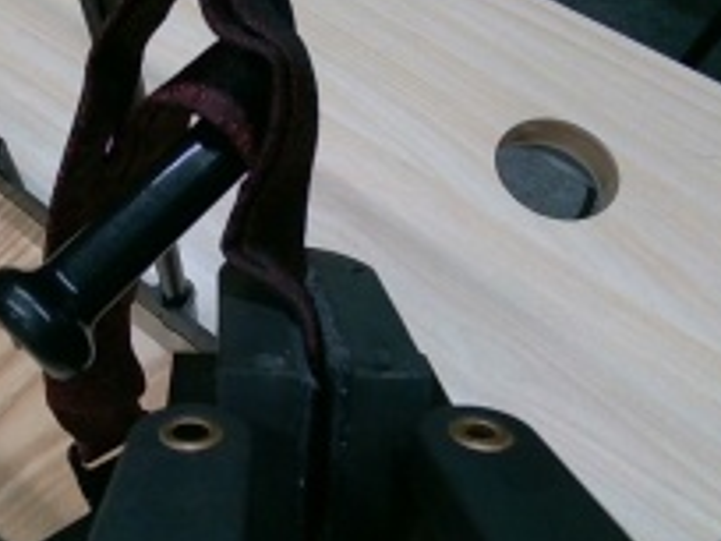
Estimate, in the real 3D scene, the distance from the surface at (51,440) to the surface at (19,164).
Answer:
12.0 cm
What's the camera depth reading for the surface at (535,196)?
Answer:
33.6 cm
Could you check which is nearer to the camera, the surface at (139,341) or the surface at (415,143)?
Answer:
The surface at (139,341)
